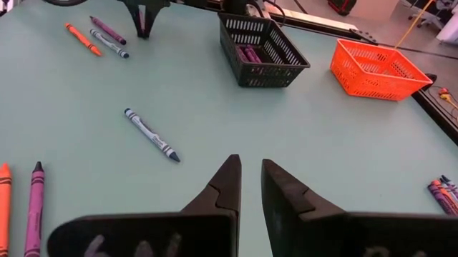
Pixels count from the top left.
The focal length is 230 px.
Q1. To slide the lilac crayon at (439, 197) until it touches the orange crayon at (70, 28), which way, right or left, must the lilac crayon at (439, 197) be pushed as seen in the image?
A1. left

Q2. To push the lilac crayon at (439, 197) away from the purple crayon at (37, 185), which side of the lilac crayon at (439, 197) does my hand go on, right or left, from the camera's view?
A2. left

Q3. Would you be wrong to say the orange crayon at (70, 28) is in neither the centre nor the left of the picture?
A3. yes

Q4. If this were one lens of a stereo pair, which would show the larger disparity between left and right images: the purple crayon at (37, 185) or the lilac crayon at (439, 197)?
A4. the purple crayon

Q5. Suppose the picture is drawn on a screen starting at its top row. Which shows up first, the orange crayon at (70, 28) or the lilac crayon at (439, 197)?
A5. the orange crayon

